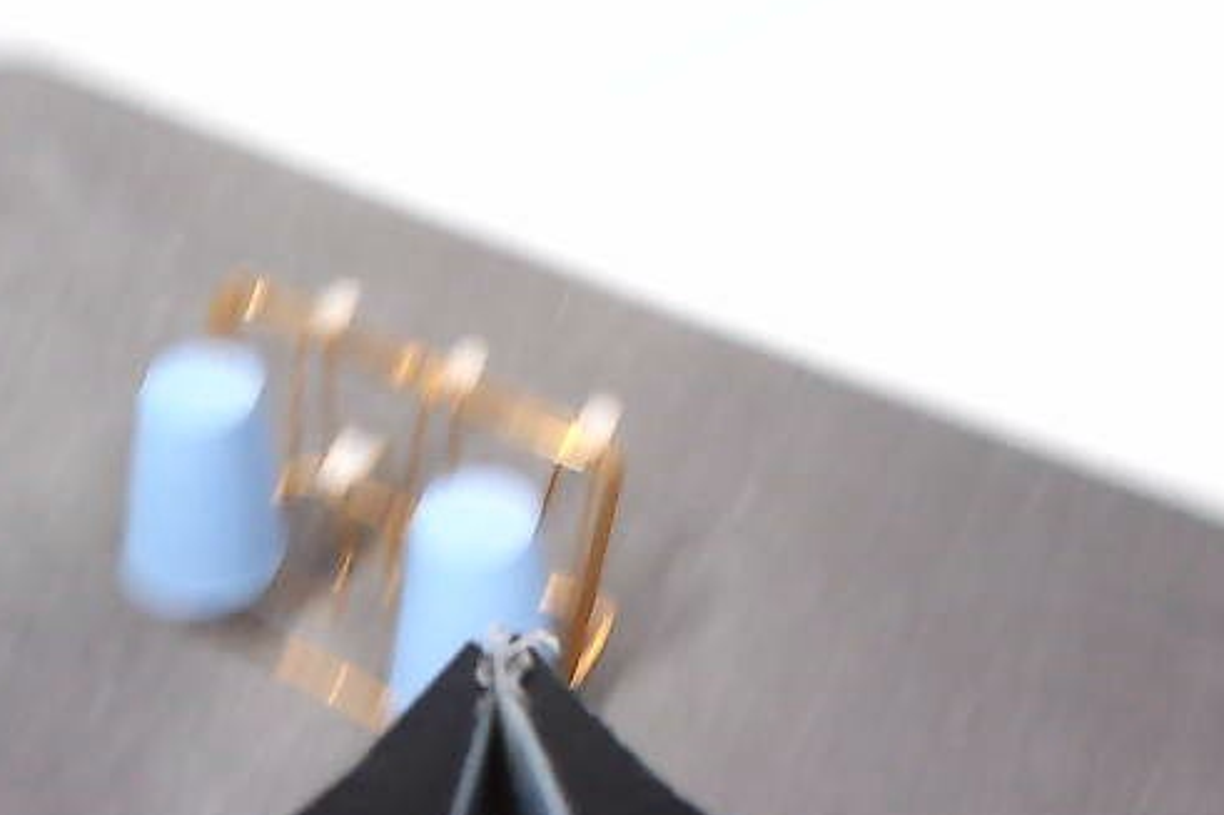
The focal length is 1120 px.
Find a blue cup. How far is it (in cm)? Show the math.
Location: (203, 539)
Edge pixels: (129, 473), (276, 487)
Apparent size = √((276 - 129)² + (487 - 473)²) = 148 px
Physical size ≈ 6.8 cm
Distance from the camera = focal length × physical size / apparent size = 1120 × 6.8 / 148 = 51.5 cm
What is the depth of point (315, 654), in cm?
61.0
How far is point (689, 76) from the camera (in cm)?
80.5
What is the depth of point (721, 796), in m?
0.571
